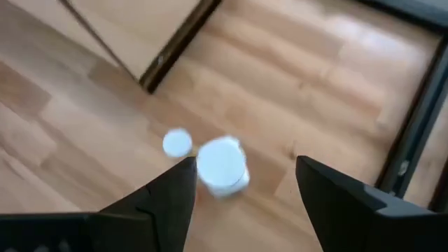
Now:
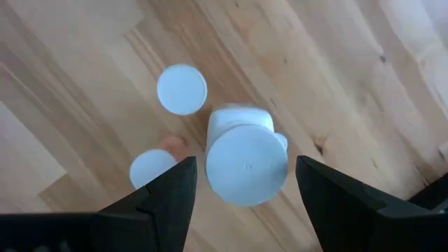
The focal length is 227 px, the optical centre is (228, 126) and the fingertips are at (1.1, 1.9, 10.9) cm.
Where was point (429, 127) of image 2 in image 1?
[361, 110]
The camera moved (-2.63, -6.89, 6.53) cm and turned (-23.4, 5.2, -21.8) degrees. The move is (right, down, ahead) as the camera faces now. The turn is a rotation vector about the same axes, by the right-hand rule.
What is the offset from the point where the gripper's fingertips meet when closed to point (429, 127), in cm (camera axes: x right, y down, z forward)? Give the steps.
Match in image 1: (361, 110)
Lens distortion: small
Without the rotation = (361, 110) rotated by (23.4, -5.2, 21.8) degrees = (357, 65)
Shift in x = 357 - 429 = -72 px
Pixels from centre = 357 - 228 = 129 px
Depth = (focal length * move right - pixels from centre * move ahead) / shift = (227 * (-2.63) - 129 * 6.53) / (-72) = (-597.01 - 842.37) / (-72) = -1439.38 / (-72) = 20.0 cm
Right of the camera ~ 17.9 cm
Down from the camera ~ 0.1 cm
Offset = (right, down, depth) - fingertips = (17.9, 0.1, 20.0) - (1.1, 1.9, 10.9) = (16.8, -1.8, 9.1) cm
Is that point where the fingertips would close? no
